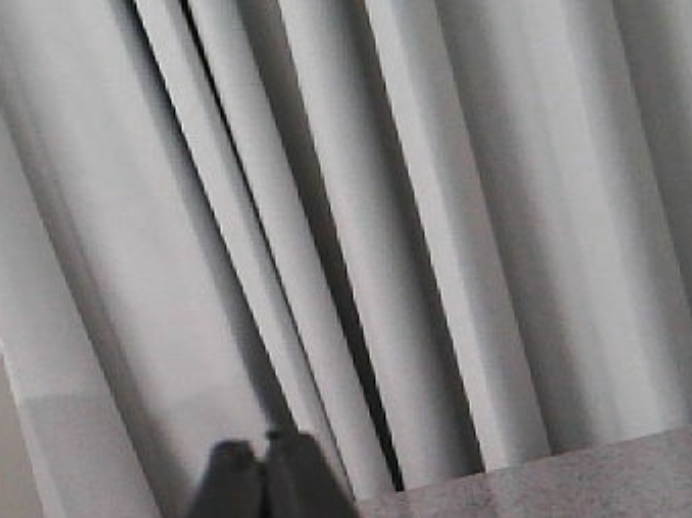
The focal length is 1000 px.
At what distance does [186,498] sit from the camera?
29.14 inches

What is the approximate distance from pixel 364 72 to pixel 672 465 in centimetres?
34.2

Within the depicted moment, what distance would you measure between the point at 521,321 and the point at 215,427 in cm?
23.8

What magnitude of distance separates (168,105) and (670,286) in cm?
38.4

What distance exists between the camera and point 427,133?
712 millimetres

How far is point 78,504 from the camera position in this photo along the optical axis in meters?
0.70

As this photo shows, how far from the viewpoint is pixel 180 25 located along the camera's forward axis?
713 mm

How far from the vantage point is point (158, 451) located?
2.417 ft

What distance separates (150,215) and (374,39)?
0.686ft

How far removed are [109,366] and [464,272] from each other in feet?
0.88

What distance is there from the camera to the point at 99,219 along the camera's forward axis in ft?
2.42

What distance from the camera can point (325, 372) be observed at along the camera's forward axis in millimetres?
703

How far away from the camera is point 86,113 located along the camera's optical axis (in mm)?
731

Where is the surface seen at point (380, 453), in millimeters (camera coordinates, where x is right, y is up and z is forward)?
(24, -139, 720)

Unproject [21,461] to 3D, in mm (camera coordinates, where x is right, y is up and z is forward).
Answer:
(-175, -109, 531)

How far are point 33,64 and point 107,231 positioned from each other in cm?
13.8

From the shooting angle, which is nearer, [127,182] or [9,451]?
[9,451]

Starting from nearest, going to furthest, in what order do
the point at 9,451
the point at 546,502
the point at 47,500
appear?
the point at 9,451
the point at 546,502
the point at 47,500

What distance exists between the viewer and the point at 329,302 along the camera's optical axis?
2.338ft

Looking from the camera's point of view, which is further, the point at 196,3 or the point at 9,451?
the point at 196,3

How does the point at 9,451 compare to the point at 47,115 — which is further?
the point at 47,115

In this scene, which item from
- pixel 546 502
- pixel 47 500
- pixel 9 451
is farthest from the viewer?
pixel 47 500

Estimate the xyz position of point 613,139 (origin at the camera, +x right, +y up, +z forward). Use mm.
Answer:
(185, 83, 710)
